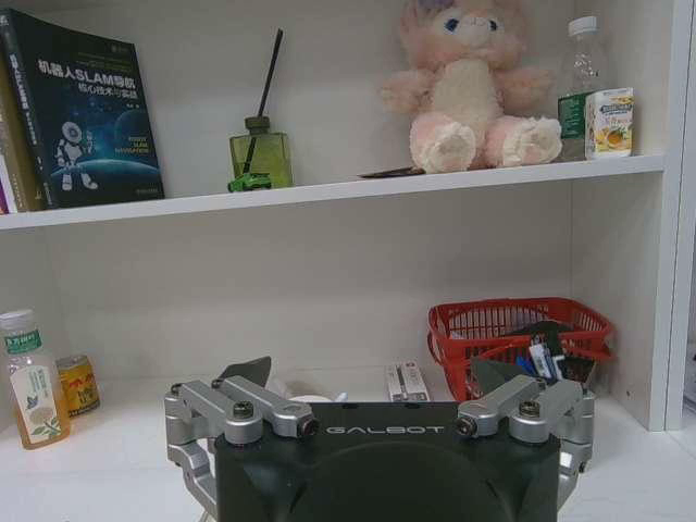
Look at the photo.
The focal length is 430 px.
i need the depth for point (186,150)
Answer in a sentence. In this image, the depth of point (186,150) is roughly 74.6 centimetres.
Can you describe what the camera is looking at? The view shows white shelving with assorted items, including books, a green glass bottle and a fluffy plush toy on the upper shelf. Below are a bottle of amber drink, a small can and red plastic baskets holding odds and ends. A dark gripper with silver metal linkages fills the bottom of the view.
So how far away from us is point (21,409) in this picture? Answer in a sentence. The camera is separated from point (21,409) by 60.8 centimetres.
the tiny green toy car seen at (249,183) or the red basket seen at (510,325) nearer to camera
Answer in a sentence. Between the red basket seen at (510,325) and the tiny green toy car seen at (249,183), the nearer to the camera turns out to be the tiny green toy car.
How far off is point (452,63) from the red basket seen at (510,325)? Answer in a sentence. Between the red basket seen at (510,325) and point (452,63), the distance is 44.4 centimetres.
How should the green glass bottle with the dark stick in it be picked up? Gently by its body, kept upright.
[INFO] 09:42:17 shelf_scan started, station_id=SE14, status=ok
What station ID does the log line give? The station ID in the log line is SE14.
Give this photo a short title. Robot Gripper Facing White Shelves
